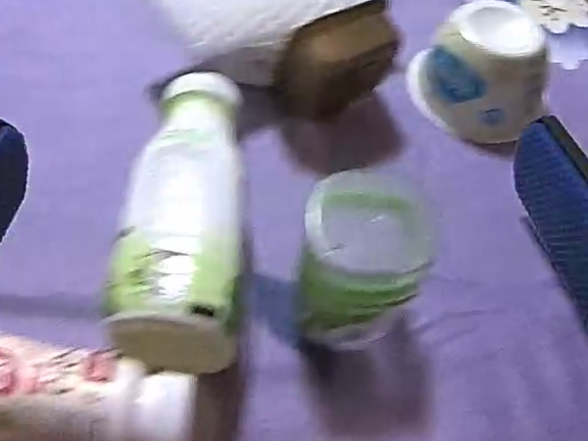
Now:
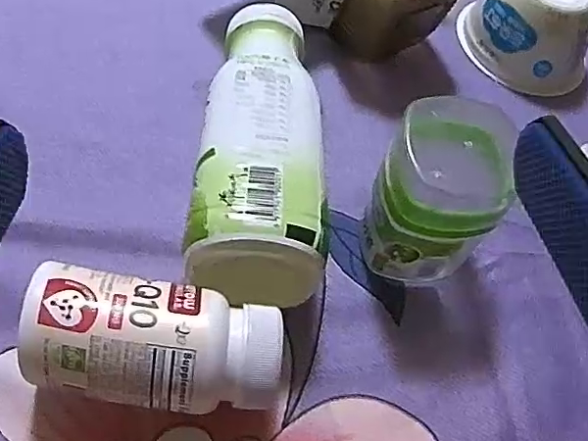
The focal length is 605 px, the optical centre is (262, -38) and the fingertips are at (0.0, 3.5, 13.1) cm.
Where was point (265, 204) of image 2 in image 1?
[172, 283]
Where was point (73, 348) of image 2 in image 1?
out of view
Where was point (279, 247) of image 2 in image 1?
[183, 324]
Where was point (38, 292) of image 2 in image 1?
out of view
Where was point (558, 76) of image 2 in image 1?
[510, 122]
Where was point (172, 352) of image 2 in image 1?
[85, 417]
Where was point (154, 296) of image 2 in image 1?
[72, 365]
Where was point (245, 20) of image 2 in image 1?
[177, 91]
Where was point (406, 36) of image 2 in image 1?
[352, 90]
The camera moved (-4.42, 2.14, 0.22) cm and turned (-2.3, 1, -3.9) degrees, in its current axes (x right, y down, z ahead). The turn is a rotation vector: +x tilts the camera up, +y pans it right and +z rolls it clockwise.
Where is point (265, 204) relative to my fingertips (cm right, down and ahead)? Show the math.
In image 1: (172, 283)
Lens distortion: too large to triangulate
Depth ≈ 19.2 cm
Right of the camera ≈ 0.1 cm
Down from the camera ≈ 8.1 cm
From the fingertips = (right, down, depth) - fingertips = (0.1, 8.1, 19.2) - (0.0, 3.5, 13.1) = (0.1, 4.6, 6.1) cm
Between the fingers? no
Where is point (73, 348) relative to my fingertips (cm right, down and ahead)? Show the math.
In image 1: out of view, so can't triangulate
Depth ≈ 15.0 cm
Right of the camera ≈ -5.8 cm
Down from the camera ≈ 11.7 cm
From the fingertips = (right, down, depth) - fingertips = (-5.8, 11.7, 15.0) - (0.0, 3.5, 13.1) = (-5.8, 8.2, 1.9) cm
Between the fingers? no
